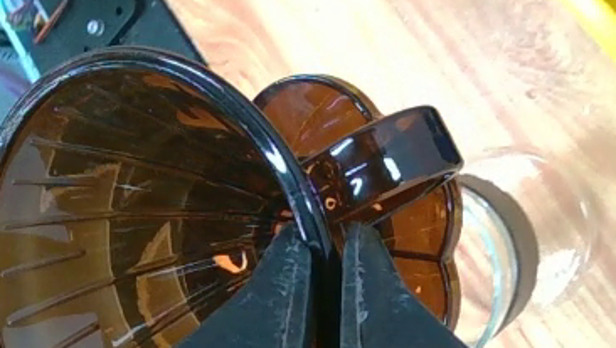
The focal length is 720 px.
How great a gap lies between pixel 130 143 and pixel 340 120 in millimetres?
55

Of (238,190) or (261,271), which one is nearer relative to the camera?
(261,271)

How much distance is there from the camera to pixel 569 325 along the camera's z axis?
351mm

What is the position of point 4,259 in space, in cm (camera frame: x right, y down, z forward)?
(-7.4, 2.1, 17.9)

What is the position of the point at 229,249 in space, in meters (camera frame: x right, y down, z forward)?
(-0.021, 0.020, 0.197)

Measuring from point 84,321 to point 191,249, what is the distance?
1.29 inches

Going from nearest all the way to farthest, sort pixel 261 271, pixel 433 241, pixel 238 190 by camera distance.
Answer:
pixel 261 271 < pixel 433 241 < pixel 238 190

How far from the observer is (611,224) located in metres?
0.338

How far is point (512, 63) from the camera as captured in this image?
14.10 inches

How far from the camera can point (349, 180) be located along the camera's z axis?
0.139m

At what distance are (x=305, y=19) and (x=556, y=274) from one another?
0.648ft

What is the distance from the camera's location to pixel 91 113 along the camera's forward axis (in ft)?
0.561

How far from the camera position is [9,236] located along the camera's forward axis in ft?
0.588

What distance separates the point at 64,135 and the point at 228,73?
279 millimetres

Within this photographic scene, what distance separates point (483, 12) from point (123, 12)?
24.3 centimetres

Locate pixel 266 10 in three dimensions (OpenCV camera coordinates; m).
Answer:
(-0.024, -0.098, 0.432)

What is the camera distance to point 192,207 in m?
0.196

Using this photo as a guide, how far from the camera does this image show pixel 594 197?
34.1cm

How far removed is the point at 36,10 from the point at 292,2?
0.218 m

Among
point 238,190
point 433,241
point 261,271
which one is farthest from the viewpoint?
point 238,190

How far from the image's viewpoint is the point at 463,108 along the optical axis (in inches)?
14.69

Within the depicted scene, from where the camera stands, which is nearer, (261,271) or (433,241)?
(261,271)
